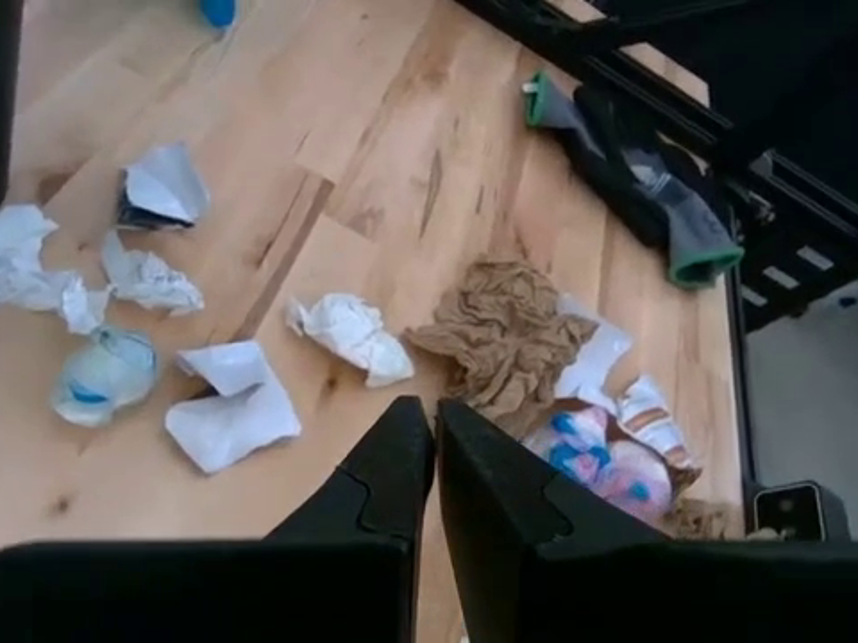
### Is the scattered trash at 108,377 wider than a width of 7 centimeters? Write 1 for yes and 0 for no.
0

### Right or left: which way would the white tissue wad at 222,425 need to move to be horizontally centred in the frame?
right

